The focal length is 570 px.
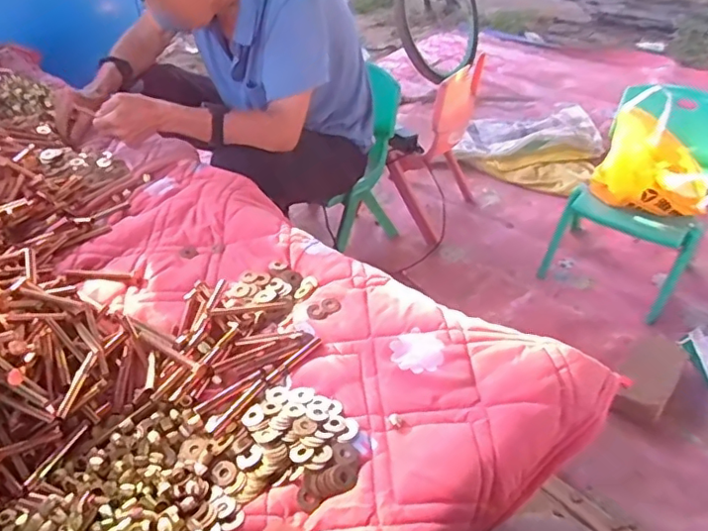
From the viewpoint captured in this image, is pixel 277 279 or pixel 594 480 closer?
pixel 277 279

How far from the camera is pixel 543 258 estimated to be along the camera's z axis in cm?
171.8

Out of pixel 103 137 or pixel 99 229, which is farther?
pixel 103 137

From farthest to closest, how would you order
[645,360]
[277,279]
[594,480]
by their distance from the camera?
[645,360]
[594,480]
[277,279]

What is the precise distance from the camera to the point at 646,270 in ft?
5.80

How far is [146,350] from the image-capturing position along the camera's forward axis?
25.80 inches

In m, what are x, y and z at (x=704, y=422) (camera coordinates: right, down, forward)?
(0.780, 0.350, 1.302)

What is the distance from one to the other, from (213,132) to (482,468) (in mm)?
800

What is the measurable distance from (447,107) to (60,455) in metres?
1.31

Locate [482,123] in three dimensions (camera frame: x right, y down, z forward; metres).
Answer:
(0.532, -0.590, 2.393)

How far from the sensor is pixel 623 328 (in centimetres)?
153.7

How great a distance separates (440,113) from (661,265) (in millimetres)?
831

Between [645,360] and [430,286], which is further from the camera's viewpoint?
[430,286]

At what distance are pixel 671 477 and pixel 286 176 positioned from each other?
98.4 cm

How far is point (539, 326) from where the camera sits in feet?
5.29

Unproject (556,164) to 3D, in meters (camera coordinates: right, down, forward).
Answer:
(0.770, -0.384, 2.216)

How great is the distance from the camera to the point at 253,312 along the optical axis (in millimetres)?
713

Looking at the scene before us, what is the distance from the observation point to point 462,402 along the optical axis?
611 mm

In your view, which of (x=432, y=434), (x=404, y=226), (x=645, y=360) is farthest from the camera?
(x=404, y=226)

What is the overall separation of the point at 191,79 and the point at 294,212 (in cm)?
62.7

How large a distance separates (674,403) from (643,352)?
0.520 feet

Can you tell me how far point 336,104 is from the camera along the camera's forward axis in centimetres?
129.4

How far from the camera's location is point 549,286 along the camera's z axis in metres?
1.68
